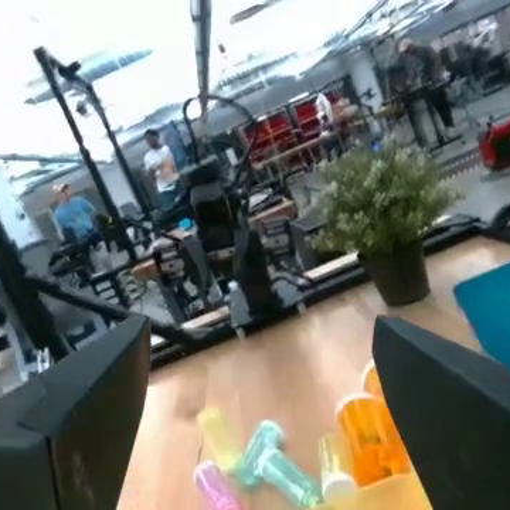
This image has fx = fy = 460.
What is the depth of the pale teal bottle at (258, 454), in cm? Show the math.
True size ≈ 6.3 cm
Edges: (241, 484), (276, 424)
Apparent size = sqrt((276 - 241)^2 + (484 - 424)^2) = 69 px
Depth = focal length * true size / apparent size = 460 * 6.3 / 69 = 42.0 cm
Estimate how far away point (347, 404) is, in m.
0.387
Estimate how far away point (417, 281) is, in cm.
60.5
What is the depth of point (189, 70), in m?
4.705
